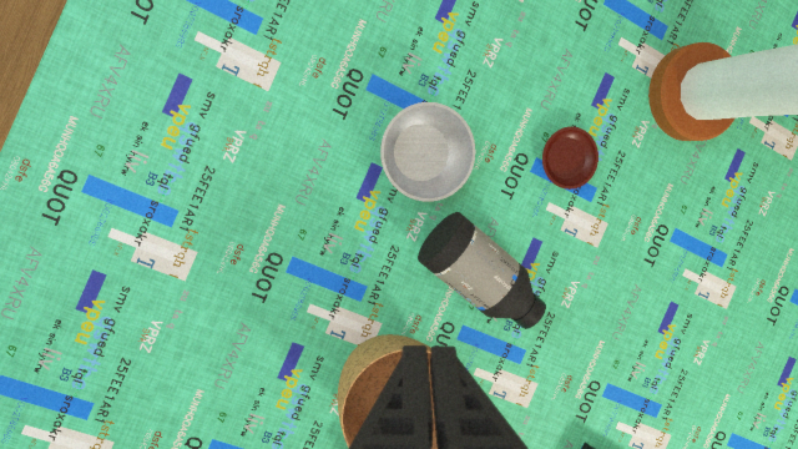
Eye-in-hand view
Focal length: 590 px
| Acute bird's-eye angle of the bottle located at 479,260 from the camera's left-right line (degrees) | 39 |
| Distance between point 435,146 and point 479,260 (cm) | 10.5 |
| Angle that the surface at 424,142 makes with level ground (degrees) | 0 |
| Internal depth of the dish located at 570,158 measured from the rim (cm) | 0.7 |
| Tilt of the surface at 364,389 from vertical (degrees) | 90 |
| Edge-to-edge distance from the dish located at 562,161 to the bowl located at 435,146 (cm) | 7.3 |
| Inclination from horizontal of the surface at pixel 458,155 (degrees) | 51 |
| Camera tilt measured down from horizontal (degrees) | 75 |
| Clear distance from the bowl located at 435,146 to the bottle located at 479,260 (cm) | 1.6 |
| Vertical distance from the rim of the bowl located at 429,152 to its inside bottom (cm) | 2.2 |
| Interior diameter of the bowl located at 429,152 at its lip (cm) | 7.5 |
